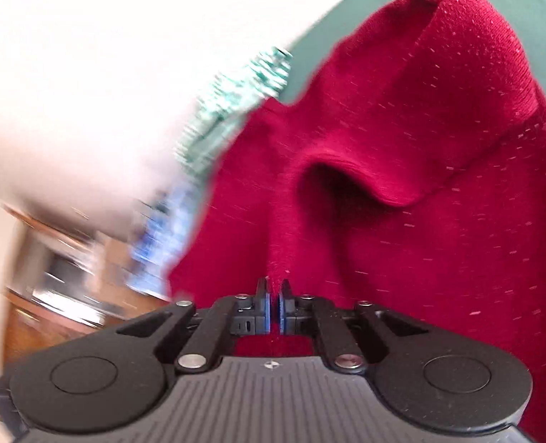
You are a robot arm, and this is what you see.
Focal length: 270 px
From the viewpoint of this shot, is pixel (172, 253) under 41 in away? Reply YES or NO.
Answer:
YES
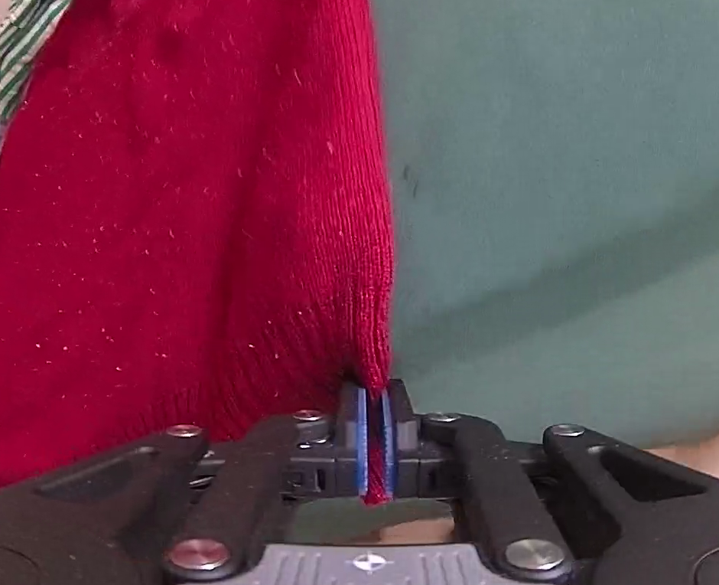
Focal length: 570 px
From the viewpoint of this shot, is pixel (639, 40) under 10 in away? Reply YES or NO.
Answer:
YES
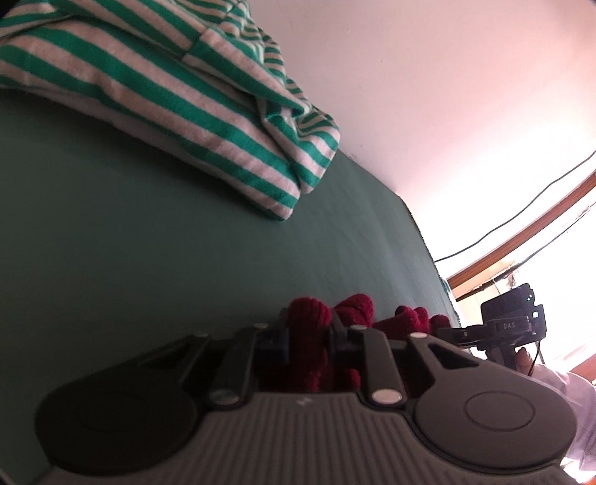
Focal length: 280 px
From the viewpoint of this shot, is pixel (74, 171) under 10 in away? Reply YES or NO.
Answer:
YES
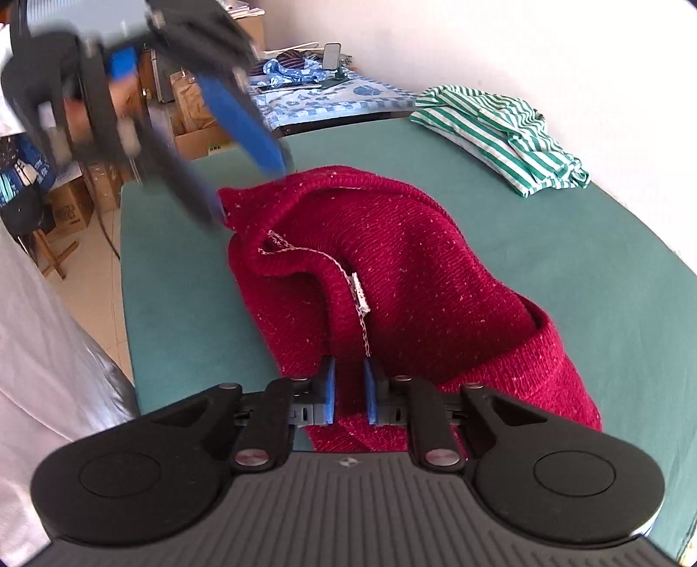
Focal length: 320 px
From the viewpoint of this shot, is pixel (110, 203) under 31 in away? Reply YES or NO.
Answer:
NO
